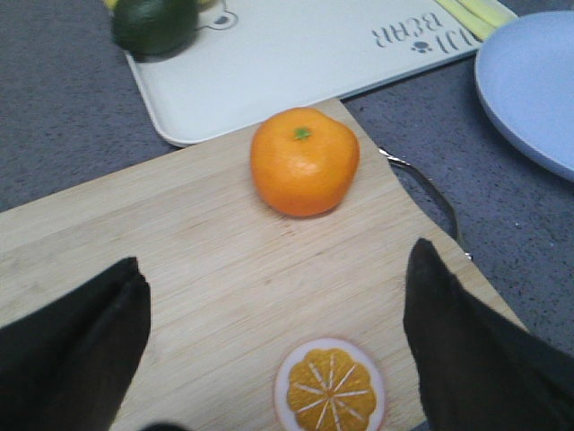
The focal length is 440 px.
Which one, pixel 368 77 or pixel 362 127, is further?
pixel 368 77

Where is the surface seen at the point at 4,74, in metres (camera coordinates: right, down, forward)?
(-0.273, -0.117, 0.426)

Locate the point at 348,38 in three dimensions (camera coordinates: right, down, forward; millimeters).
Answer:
(62, -160, 450)

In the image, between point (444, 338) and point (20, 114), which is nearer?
point (444, 338)

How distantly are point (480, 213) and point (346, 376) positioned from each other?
0.531 ft

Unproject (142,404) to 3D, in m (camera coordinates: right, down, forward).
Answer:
(-0.078, 0.111, 0.236)

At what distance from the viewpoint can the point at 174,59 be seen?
0.432 meters

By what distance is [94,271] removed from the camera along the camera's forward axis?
28.2 cm

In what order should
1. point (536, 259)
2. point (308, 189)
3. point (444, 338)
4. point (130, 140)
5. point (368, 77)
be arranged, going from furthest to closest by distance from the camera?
1. point (368, 77)
2. point (130, 140)
3. point (536, 259)
4. point (308, 189)
5. point (444, 338)

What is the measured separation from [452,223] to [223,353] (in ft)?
0.597

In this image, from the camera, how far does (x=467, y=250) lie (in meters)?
0.305

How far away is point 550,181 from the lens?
341 millimetres

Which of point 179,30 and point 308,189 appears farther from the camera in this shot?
point 179,30

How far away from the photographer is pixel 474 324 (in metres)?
0.084

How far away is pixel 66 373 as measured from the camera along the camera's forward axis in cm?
7.5

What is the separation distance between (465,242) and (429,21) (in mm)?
267

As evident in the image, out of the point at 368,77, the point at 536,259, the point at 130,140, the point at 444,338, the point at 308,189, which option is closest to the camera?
the point at 444,338

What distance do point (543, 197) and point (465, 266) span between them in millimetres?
102

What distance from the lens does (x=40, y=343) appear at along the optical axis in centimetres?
7.0

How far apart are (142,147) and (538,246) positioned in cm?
31.0

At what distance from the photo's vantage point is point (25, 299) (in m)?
0.271

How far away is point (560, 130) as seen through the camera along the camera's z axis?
1.225 ft

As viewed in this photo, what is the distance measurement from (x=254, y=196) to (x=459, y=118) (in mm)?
197
